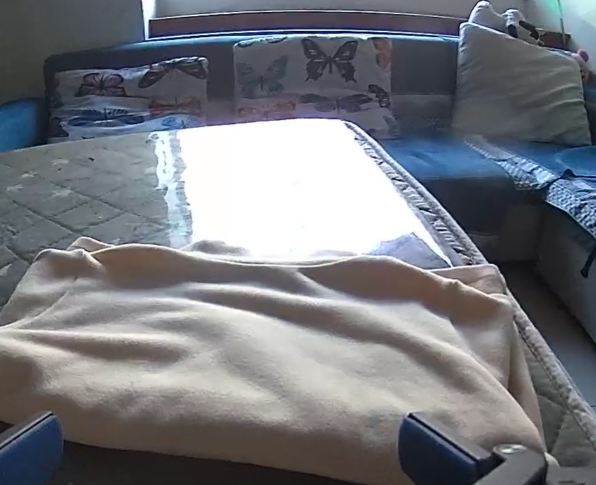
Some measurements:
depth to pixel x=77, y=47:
2.0m.
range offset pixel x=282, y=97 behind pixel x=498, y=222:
0.3m.
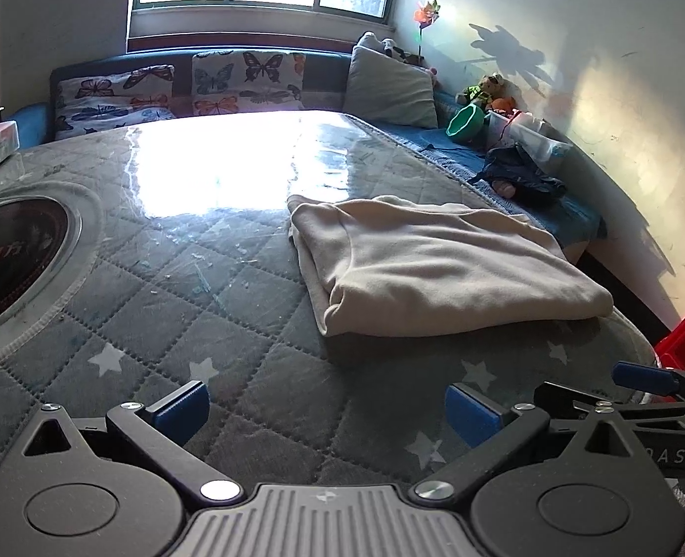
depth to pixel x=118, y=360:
0.2m.
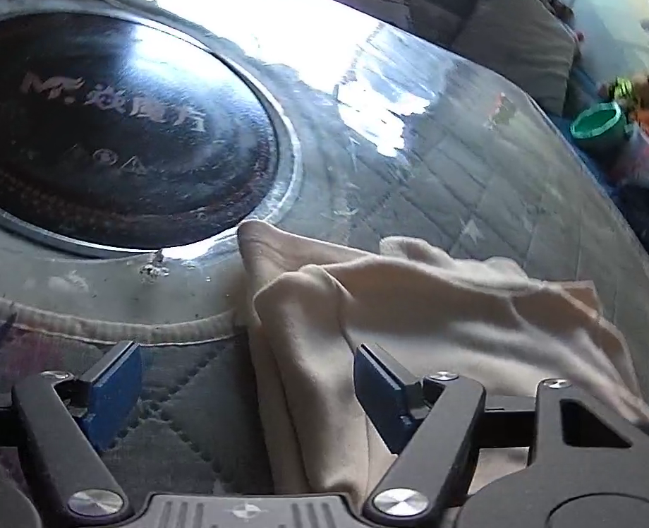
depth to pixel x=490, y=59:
2.1m.
